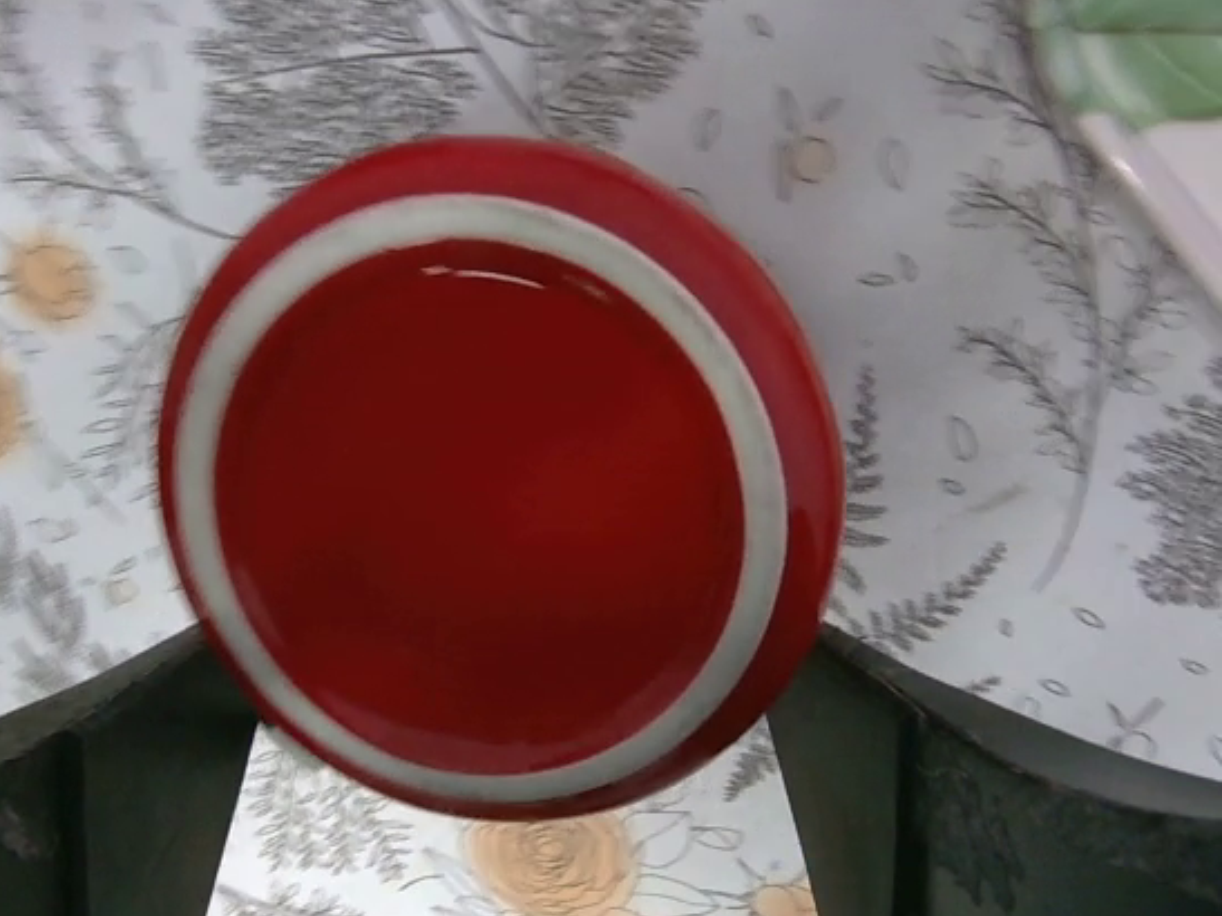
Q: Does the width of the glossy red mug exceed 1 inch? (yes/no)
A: yes
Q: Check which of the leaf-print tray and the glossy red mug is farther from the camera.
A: the leaf-print tray
